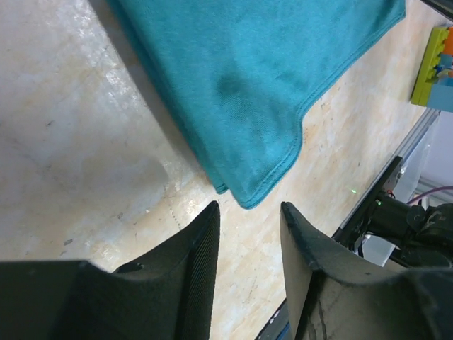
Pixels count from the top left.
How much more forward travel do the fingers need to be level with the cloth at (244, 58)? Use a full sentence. Only counting the approach direction, the cloth at (244, 58) is forward of the fingertip plane by 2.2 inches.
